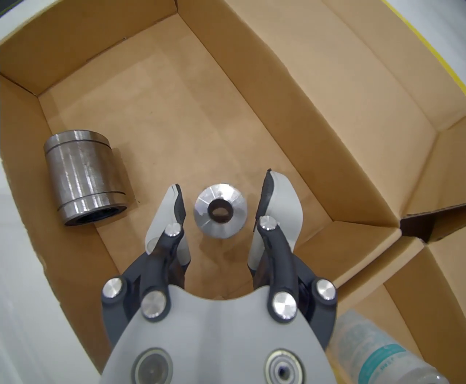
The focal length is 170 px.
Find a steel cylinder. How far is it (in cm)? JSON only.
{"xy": [86, 180], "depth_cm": 13.1}
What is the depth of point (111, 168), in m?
0.150
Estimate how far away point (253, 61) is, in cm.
14.4
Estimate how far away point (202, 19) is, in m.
0.169
